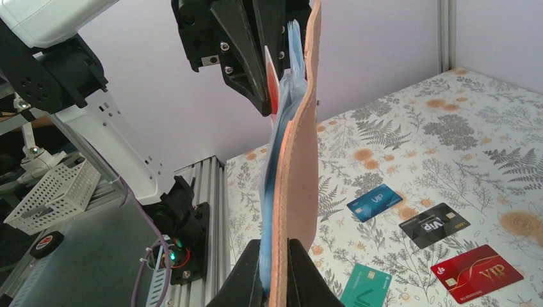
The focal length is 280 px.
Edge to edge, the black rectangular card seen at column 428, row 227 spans 2.0 in.
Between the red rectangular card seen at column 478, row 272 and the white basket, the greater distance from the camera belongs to the white basket.
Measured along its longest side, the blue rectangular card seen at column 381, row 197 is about 3.3 in.
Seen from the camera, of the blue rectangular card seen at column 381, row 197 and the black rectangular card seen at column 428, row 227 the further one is the blue rectangular card.
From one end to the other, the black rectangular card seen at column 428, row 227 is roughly 3.3 in.
